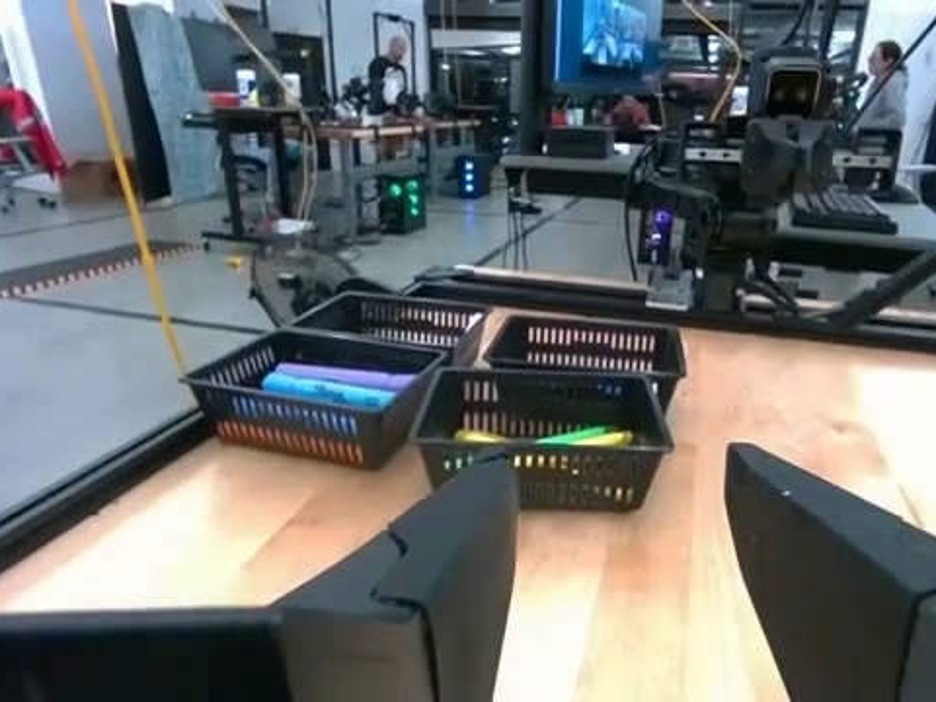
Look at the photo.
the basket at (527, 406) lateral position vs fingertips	left: 0.034m
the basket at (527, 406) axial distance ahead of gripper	0.339m
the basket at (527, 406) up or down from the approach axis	down
